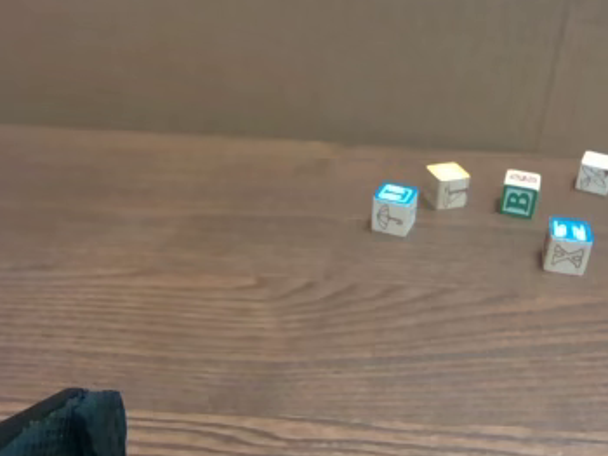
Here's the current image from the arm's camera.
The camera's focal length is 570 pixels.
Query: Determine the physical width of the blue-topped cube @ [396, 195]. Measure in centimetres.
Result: 3.3
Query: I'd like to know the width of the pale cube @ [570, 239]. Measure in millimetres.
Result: 32
